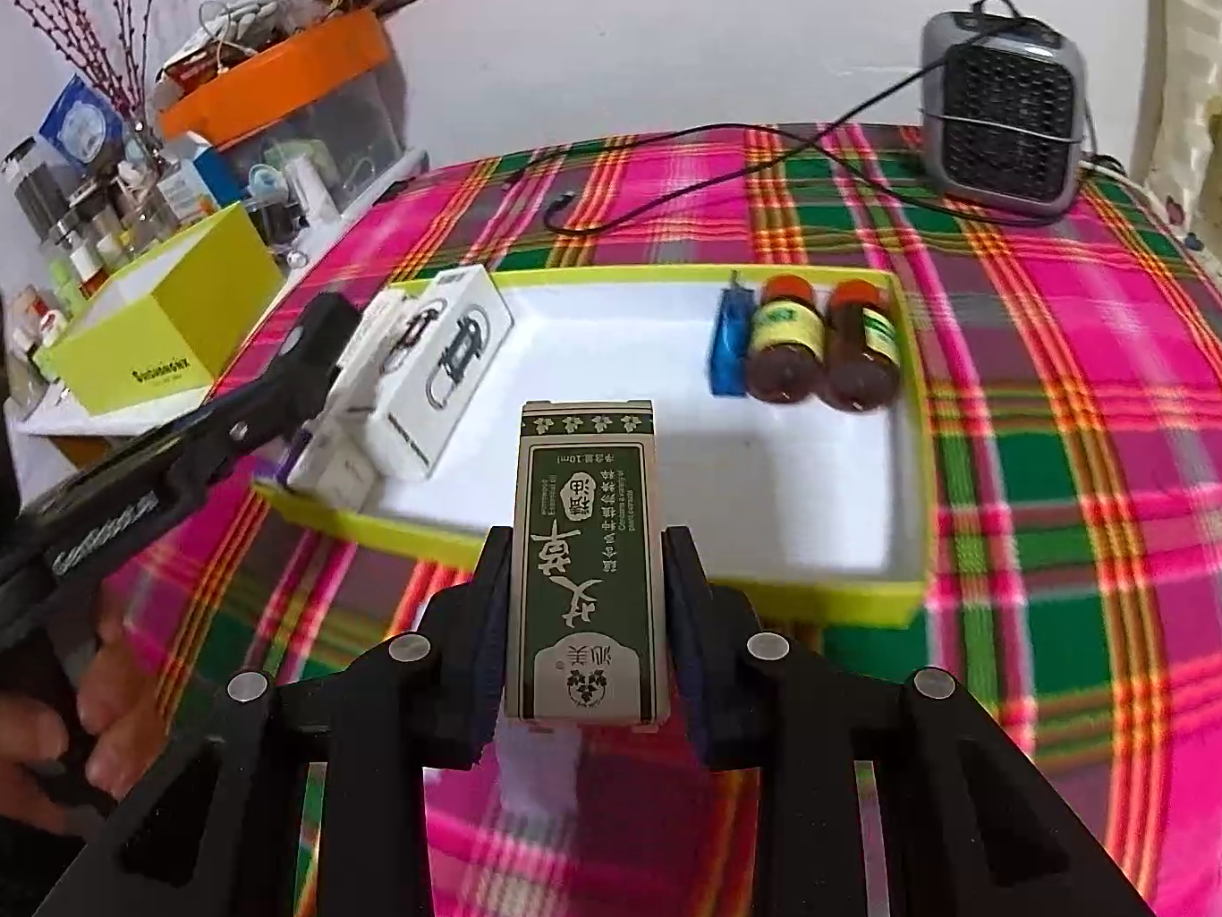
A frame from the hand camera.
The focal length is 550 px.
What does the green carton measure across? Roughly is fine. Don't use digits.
twenty-nine millimetres
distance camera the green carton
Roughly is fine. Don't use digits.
one hundred five millimetres
